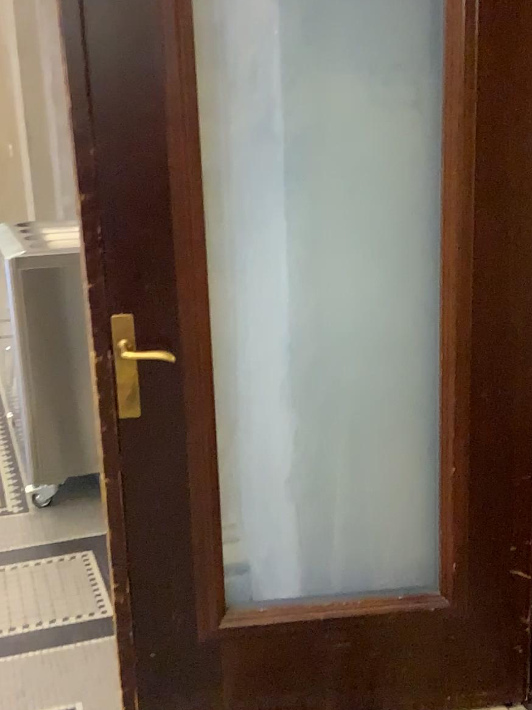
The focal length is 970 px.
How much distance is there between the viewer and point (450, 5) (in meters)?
2.04

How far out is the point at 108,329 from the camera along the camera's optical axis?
6.92ft

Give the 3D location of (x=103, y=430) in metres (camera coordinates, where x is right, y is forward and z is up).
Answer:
(-0.36, 2.17, -0.17)

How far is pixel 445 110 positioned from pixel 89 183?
778 millimetres

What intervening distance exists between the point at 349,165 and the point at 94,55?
26.2 inches

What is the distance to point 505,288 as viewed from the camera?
222 cm

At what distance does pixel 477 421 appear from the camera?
7.47 ft

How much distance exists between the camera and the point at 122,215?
2.07m

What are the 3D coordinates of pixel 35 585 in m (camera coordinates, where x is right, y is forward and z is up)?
(-0.77, 3.22, -0.77)

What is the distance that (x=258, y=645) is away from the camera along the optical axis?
7.70ft

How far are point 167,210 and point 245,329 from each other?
27.4 inches

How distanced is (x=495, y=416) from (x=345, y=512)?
0.50m

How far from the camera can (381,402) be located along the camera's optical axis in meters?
2.48

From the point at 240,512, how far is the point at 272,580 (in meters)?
0.22

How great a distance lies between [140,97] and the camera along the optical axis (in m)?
2.02

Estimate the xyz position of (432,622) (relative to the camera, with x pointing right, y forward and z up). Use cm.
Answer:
(41, 239, -66)

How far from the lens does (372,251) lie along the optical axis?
239 centimetres
